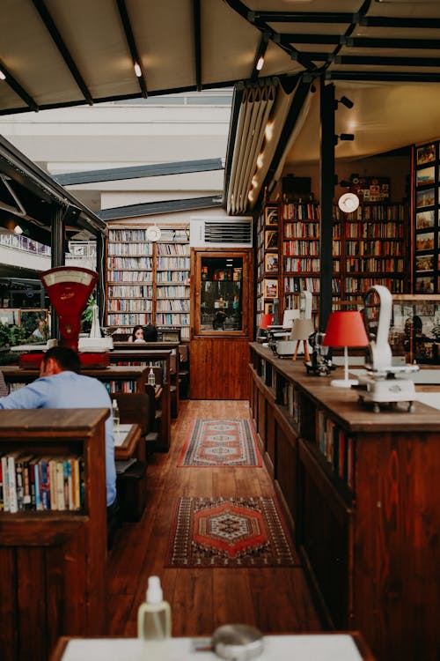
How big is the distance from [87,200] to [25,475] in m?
10.6

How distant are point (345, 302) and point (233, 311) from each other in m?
3.15

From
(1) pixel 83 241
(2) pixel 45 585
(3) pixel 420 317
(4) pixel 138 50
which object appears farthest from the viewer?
(1) pixel 83 241

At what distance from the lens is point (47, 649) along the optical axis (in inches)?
79.6

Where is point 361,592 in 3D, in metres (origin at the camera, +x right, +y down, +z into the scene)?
(0.56, 1.03, 2.08)

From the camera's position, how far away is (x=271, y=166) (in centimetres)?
779

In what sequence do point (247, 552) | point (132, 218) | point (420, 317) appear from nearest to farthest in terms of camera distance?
point (247, 552)
point (420, 317)
point (132, 218)

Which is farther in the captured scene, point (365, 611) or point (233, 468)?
point (233, 468)

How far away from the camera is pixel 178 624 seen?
262cm

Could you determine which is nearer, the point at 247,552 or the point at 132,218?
the point at 247,552

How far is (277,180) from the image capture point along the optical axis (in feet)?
28.1

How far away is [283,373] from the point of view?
3.92m

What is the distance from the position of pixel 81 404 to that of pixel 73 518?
0.80 m

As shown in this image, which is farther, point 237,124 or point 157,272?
point 157,272

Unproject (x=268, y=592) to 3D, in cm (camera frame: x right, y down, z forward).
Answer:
(27, 146, 295)

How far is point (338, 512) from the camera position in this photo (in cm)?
221

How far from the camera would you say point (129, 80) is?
475 cm

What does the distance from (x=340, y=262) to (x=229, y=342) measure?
8.72 ft

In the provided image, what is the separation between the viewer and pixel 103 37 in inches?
159

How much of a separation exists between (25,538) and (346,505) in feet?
4.13

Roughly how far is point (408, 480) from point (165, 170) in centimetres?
822

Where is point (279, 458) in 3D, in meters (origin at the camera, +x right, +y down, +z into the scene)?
(0.49, 1.05, 4.36)

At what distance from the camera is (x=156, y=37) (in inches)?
162
